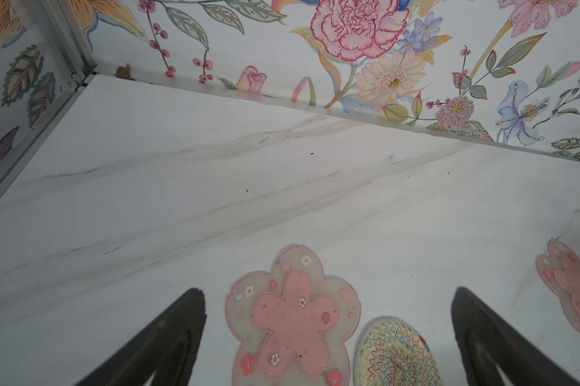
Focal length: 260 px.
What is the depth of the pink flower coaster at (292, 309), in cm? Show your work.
Physical span: about 15.1 cm
Edge pixels: (226, 318), (359, 318)
Span in the image = 359 - 226 = 133 px
Distance from the camera = focal length * physical span / span in the image = 260 * 15.1 / 133 = 29.5 cm
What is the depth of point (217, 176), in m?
0.364
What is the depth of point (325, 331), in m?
0.290
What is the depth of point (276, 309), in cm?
28.9
